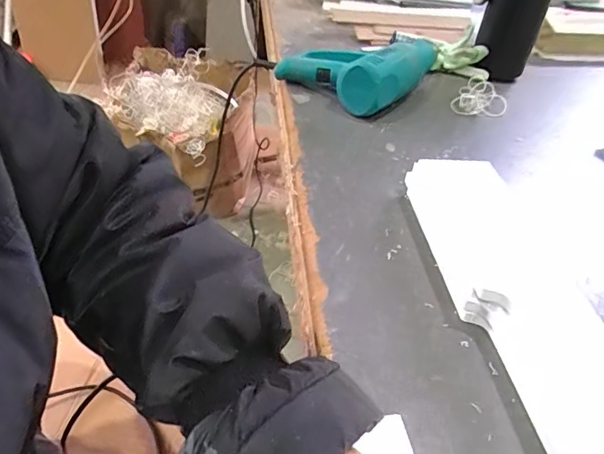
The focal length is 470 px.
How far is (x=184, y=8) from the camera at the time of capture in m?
2.148

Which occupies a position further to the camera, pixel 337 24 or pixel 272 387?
pixel 337 24

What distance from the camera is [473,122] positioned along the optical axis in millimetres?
739

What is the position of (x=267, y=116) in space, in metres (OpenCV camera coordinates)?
(-0.131, -0.426, 1.795)

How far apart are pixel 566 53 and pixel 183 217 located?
3.421 feet

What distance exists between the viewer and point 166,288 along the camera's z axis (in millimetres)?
268

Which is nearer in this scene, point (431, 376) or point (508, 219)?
point (431, 376)

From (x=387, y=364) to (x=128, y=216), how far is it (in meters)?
0.226

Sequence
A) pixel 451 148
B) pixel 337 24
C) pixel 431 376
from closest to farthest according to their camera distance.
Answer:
pixel 431 376 < pixel 451 148 < pixel 337 24

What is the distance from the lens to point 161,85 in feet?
5.017

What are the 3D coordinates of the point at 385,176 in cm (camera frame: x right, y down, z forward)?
(10.6, -6.4, 59.1)

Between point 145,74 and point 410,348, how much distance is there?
1.412m

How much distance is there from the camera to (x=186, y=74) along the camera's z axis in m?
1.592

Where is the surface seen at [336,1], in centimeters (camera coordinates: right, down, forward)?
(7.7, -49.9, 103.6)

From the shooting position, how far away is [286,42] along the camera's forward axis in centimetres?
88.5

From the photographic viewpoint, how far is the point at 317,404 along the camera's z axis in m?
0.239

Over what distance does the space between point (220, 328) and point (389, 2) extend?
1136 millimetres

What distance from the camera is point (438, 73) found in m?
0.891

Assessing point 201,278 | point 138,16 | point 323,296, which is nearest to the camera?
point 201,278

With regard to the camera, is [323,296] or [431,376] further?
[323,296]

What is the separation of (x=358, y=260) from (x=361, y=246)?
0.073 feet

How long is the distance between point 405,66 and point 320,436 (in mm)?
700

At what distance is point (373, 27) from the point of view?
3.048 feet
